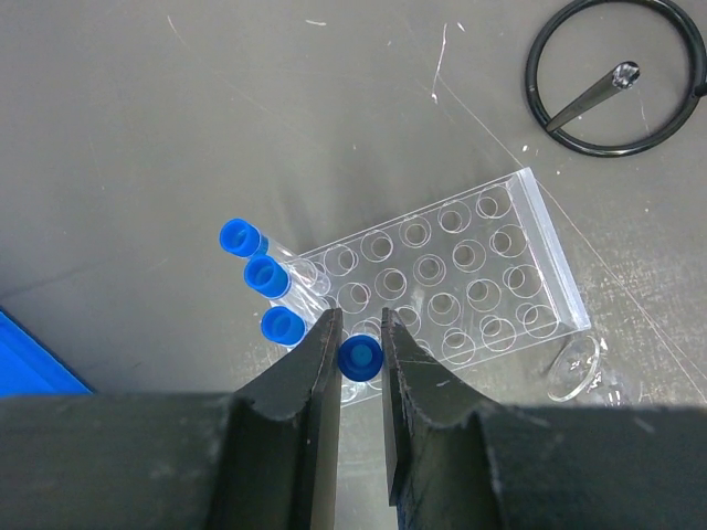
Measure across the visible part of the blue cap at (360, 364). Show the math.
Physical span ~ 1.3 cm
Edges: (360, 335), (360, 381)
Span in pixels = 381 - 335 = 46 px
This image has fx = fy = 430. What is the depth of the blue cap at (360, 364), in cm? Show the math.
Depth = focal length * physical span / span in pixels = 430 * 1.3 / 46 = 12.2 cm
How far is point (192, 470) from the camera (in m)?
0.031
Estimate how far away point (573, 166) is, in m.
0.216
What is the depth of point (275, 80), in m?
0.241
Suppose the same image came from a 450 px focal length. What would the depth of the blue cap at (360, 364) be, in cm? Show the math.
Depth = focal length * physical span / span in pixels = 450 * 1.3 / 46 = 12.7 cm
